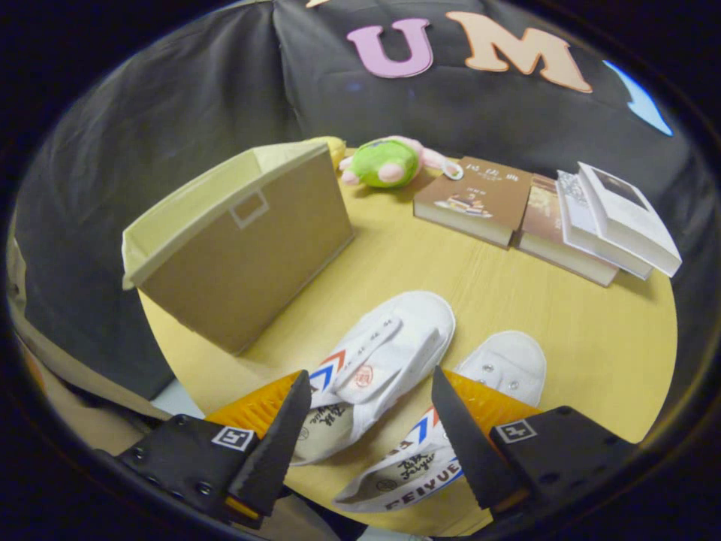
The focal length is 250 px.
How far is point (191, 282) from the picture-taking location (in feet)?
0.625

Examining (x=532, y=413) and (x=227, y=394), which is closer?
(x=532, y=413)

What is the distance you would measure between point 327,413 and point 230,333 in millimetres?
157

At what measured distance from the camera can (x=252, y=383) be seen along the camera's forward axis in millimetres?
231

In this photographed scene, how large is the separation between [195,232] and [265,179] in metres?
0.091

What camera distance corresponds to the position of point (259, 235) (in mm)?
242

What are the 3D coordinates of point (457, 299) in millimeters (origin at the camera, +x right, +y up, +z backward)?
(109, -37, -263)

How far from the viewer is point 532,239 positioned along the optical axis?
0.912ft

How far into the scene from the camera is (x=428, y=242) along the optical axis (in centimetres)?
34.0

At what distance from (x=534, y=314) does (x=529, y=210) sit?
194mm

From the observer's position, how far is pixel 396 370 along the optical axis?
0.164m

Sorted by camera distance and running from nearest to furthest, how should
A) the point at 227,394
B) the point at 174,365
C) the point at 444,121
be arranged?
1. the point at 227,394
2. the point at 174,365
3. the point at 444,121

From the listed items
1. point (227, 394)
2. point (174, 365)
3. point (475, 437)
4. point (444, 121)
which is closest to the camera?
point (475, 437)

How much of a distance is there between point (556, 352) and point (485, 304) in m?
0.106

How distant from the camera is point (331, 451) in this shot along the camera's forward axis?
14.2 centimetres

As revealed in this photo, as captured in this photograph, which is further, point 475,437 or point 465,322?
point 465,322

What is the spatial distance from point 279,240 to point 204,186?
0.653 ft

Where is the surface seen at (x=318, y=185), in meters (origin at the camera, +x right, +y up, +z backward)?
(-0.052, 0.119, -0.282)

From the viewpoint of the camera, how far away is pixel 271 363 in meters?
0.248

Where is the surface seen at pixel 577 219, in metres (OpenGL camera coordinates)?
(0.288, 0.084, -0.226)

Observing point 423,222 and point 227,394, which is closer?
point 227,394

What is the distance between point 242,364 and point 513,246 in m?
0.401

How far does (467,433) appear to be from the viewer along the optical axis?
7.1cm
